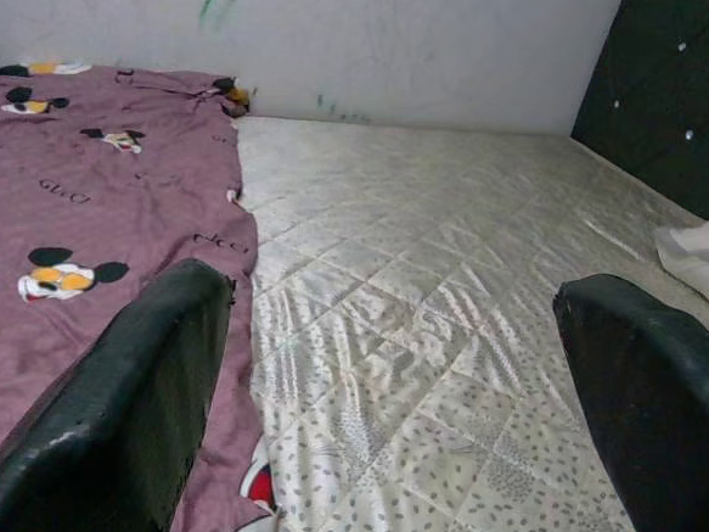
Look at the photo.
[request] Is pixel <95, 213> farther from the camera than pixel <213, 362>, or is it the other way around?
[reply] pixel <95, 213>
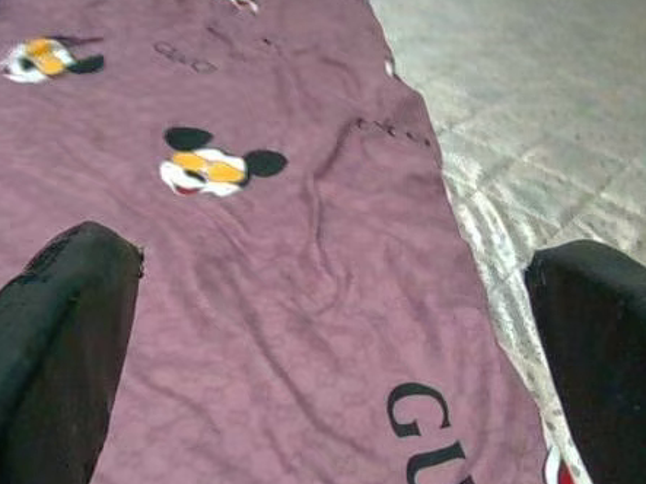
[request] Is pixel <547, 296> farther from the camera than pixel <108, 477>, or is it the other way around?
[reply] pixel <108, 477>
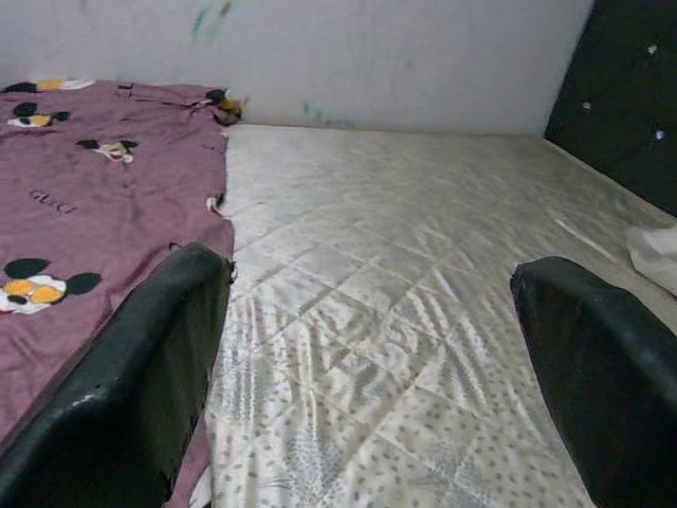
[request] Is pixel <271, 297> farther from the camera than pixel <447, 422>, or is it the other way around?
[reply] pixel <271, 297>
